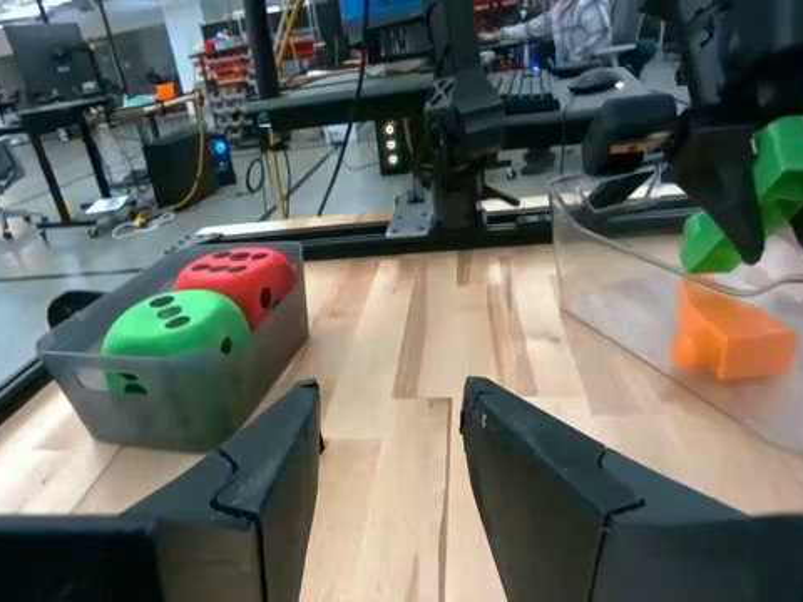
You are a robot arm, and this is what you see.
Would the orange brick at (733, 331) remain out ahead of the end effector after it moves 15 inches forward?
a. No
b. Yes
a
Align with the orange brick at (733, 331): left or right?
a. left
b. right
b
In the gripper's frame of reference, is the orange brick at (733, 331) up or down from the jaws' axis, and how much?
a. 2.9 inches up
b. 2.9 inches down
b
